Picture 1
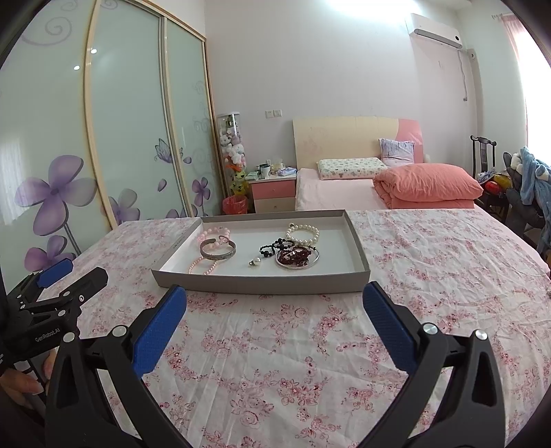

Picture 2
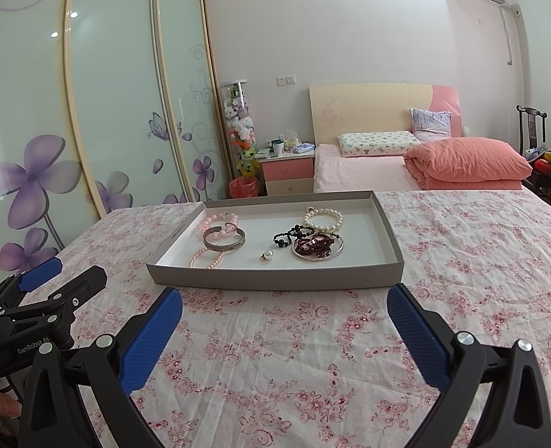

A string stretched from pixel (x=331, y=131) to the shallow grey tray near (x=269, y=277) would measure two thousand eighty-eight millimetres.
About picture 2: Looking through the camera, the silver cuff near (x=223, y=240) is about three hundred ninety-eight millimetres away.
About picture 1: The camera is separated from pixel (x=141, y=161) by one thousand one hundred fifty-four millimetres.
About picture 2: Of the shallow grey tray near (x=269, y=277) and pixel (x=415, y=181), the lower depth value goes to the shallow grey tray near (x=269, y=277).
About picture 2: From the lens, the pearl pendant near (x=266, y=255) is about three hundred thirty-five millimetres away.
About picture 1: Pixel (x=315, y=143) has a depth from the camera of two thousand one hundred one millimetres.
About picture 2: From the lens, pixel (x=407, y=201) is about four hundred twenty-five millimetres away.
